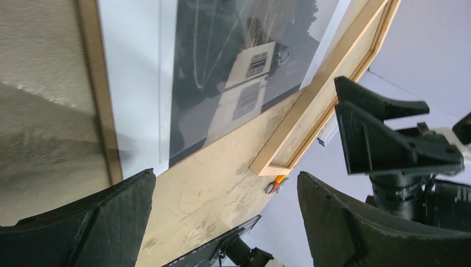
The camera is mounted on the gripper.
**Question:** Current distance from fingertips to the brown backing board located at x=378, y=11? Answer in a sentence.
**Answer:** The straight-line distance between the gripper tips and the brown backing board located at x=378, y=11 is 0.388 m.

